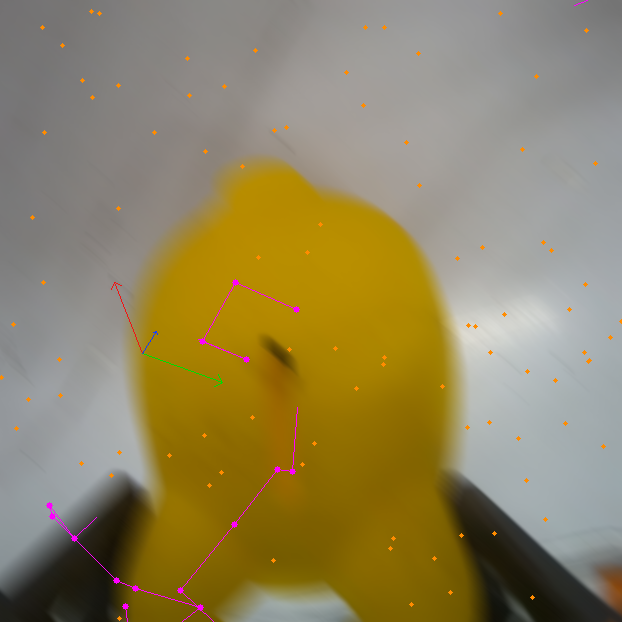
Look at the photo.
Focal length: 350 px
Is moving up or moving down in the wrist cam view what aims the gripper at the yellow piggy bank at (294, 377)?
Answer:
Up
